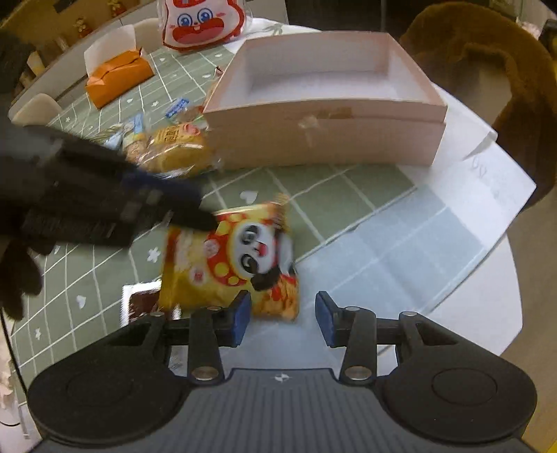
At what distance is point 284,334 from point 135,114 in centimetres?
42.6

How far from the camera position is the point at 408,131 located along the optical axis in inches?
7.21

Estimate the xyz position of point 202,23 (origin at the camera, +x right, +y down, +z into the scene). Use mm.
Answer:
(-177, -472, 416)

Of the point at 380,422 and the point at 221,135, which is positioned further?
the point at 221,135

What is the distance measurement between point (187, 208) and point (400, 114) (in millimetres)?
167

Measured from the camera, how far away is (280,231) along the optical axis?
0.17 meters

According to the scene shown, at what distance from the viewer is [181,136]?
224 millimetres

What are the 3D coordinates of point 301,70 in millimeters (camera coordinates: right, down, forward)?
(28, -237, 319)

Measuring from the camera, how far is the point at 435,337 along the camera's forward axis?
0.228 feet

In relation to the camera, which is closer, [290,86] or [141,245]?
[141,245]

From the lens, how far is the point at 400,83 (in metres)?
0.25

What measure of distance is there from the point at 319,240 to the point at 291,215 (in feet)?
0.11

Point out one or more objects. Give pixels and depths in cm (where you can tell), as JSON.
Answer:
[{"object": "empty pink box", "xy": [323, 136], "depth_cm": 20.1}, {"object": "orange tissue box", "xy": [118, 76], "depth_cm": 40.4}, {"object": "yellow panda snack bag", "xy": [236, 258], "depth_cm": 16.5}, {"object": "brown plush", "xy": [529, 75]}]

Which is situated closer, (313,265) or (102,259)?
(313,265)

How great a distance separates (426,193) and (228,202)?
174 millimetres

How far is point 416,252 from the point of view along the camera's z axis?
176 mm

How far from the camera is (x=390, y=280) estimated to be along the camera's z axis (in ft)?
0.56

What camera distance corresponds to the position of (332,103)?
17.2cm
